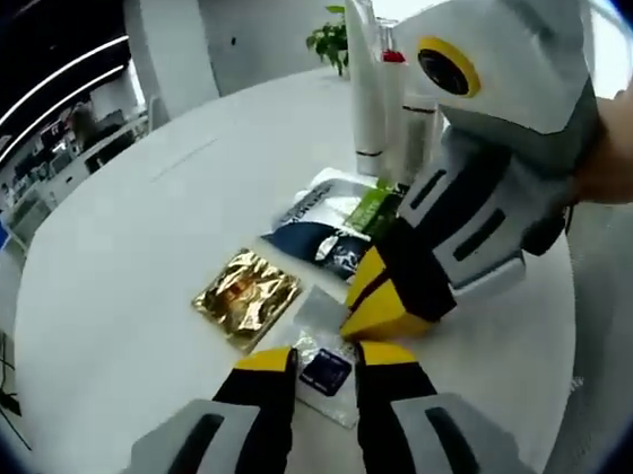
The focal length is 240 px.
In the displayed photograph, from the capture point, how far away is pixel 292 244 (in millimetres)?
187

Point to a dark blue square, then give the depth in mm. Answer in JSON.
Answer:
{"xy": [327, 371], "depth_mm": 117}

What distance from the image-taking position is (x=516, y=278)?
0.07 meters

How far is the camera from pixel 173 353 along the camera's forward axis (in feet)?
0.43

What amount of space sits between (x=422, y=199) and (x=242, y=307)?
132mm

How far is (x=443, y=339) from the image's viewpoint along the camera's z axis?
11.9cm

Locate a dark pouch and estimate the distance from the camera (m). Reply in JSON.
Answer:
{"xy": [335, 217], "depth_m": 0.202}

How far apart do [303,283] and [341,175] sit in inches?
5.33

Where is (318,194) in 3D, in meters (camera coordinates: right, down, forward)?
(0.002, -0.041, 0.230)

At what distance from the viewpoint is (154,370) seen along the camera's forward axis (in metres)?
0.12

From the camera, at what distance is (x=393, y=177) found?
8.88 inches

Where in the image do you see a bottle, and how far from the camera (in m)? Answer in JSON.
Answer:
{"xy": [386, 98], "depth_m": 0.182}

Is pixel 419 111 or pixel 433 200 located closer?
pixel 433 200

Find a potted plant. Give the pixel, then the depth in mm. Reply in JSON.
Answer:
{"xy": [334, 42], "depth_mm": 712}

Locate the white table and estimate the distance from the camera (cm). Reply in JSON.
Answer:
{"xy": [120, 245], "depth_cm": 22.7}

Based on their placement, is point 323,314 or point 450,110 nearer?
point 450,110

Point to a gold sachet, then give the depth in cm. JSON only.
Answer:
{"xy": [246, 296], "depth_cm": 16.1}

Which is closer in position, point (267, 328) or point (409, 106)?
point (267, 328)

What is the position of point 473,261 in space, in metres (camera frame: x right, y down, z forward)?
(0.058, 0.009, 0.075)

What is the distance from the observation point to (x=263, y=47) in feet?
7.33

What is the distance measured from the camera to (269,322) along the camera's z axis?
14.4 cm

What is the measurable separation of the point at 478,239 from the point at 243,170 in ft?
0.94

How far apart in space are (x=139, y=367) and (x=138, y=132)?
10.242ft
